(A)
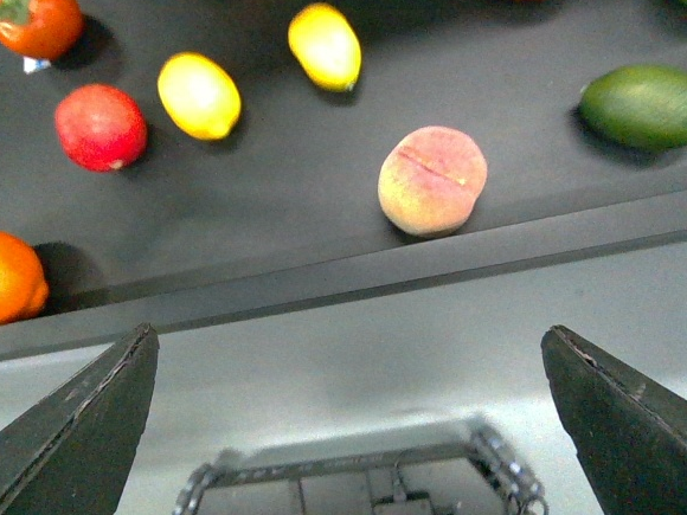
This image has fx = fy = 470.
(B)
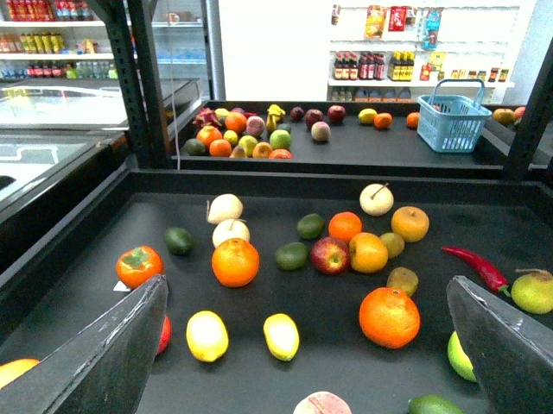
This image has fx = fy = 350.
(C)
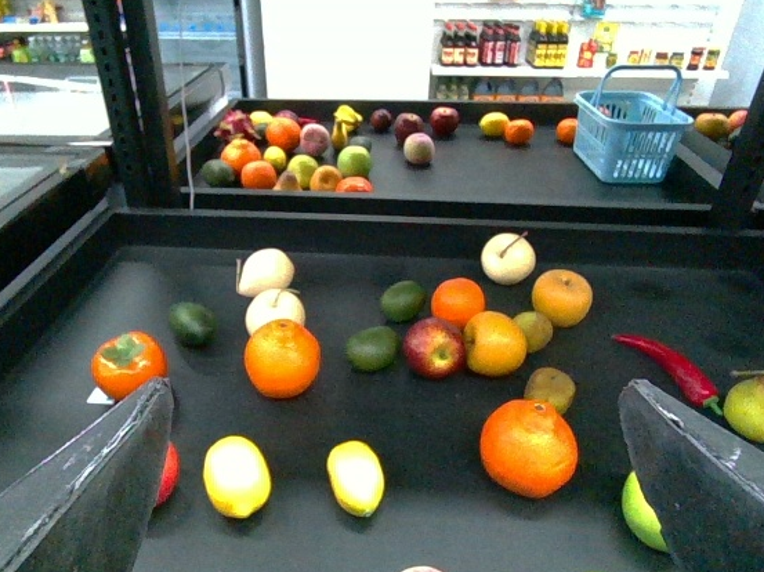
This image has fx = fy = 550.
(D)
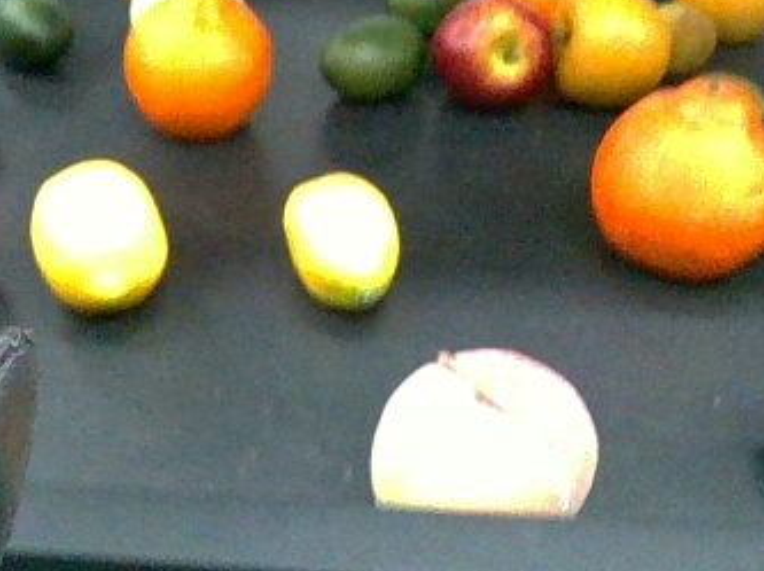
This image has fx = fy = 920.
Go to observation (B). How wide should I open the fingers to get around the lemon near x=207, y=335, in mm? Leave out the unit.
64

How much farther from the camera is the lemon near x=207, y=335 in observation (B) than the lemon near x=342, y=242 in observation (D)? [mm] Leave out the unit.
93

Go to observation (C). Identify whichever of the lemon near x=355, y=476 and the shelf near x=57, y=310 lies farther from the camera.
shelf

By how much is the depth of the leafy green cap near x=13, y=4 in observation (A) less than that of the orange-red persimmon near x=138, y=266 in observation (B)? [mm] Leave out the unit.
210

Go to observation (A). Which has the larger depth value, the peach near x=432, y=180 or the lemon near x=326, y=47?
lemon

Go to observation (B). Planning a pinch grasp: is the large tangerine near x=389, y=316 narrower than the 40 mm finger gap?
no

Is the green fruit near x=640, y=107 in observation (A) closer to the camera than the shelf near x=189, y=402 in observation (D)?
yes

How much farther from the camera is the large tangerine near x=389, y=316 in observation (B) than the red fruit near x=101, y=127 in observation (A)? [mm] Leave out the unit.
141

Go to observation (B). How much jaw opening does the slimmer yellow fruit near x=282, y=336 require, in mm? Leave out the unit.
56

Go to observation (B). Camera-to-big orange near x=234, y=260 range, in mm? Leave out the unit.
671

